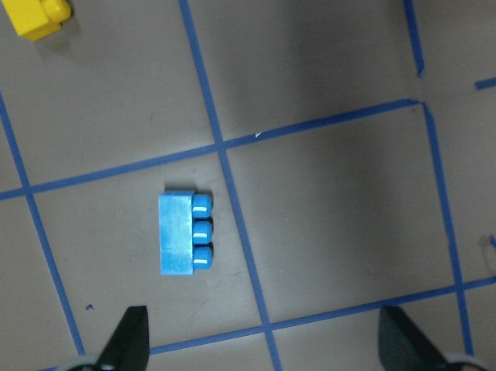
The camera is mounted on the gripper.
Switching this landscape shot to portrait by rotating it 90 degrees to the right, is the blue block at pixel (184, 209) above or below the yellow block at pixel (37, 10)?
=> below
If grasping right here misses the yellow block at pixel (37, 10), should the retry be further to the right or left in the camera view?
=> left
